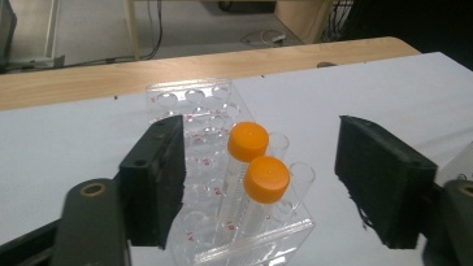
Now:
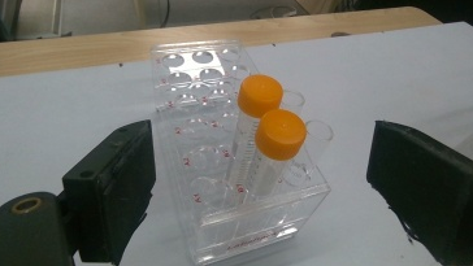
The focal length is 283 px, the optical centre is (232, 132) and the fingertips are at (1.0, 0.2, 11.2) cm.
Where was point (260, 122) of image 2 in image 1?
[248, 167]
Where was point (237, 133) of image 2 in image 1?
[227, 172]
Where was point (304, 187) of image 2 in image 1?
[291, 223]
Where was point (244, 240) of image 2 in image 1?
out of view
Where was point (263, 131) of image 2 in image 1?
[250, 177]
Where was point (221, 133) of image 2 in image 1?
[213, 170]
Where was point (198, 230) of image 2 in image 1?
out of view
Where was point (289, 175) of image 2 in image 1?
[276, 212]
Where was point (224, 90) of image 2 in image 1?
[215, 127]
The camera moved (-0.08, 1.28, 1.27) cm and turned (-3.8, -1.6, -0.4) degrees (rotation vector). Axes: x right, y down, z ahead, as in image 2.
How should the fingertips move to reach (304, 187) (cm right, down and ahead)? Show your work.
Same point in image 1: (291, 223)
Lens distortion: small
With the camera's turn undone = (291, 223) rotated by (3.8, 1.6, 0.4) degrees = (298, 204)
Shift in y = 204 - 187 = 17 px
Pixels from centre = 204 - 132 = 72 px
Depth = (focal length * move down - pixels from centre * move ahead) / shift = (283 * 1.28 - 72 * 1.27) / 17 = (362.24 - 91.44) / 17 = 270.8 / 17 = 15.9 cm
Right of the camera = (x - centre x) * depth / focal length = (304 - 232) * 15.9 / 283 = 4.0 cm
Down from the camera = (y - centre y) * depth / focal length = (187 - 132) * 15.9 / 283 = 3.1 cm
Offset = (right, down, depth) - fingertips = (4.0, 3.1, 15.9) - (1.0, 0.2, 11.2) = (3.0, 2.9, 4.7) cm
Would the fingertips close on that exact spot? no
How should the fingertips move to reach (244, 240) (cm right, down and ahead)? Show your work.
Same point in image 1: out of view, so can't triangulate
Estimated depth ≈ 18.2 cm
Right of the camera = (x - centre x) * depth / focal length = (244 - 232) * 18.2 / 283 = 0.8 cm
Down from the camera = (y - centre y) * depth / focal length = (240 - 132) * 18.2 / 283 = 6.9 cm
Offset = (right, down, depth) - fingertips = (0.8, 6.9, 18.2) - (1.0, 0.2, 11.2) = (-0.2, 6.7, 7.0) cm
Would the fingertips close on that exact spot? no
